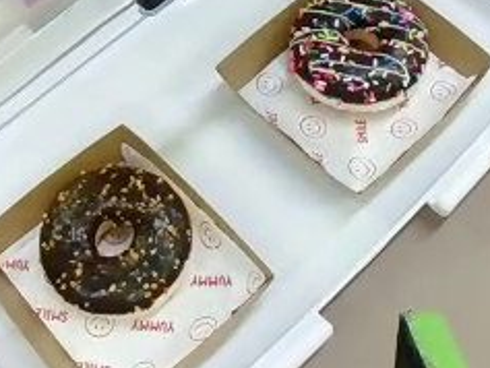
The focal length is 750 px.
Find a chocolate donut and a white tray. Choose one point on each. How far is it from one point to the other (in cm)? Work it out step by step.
Chocolate donut: pixel (118, 195), depth: about 44.2 cm
White tray: pixel (151, 65), depth: about 53.1 cm
Gap across the image: about 8.5 cm
Depth gap = 53.1 - 44.2 = 8.9 cm
Distance = sqrt(gap across the image^2 + depth gap^2) = sqrt(8.5^2 + 8.9^2) = 12.3 cm
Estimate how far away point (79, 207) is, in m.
0.446
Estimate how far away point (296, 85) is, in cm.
49.8
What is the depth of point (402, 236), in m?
0.456
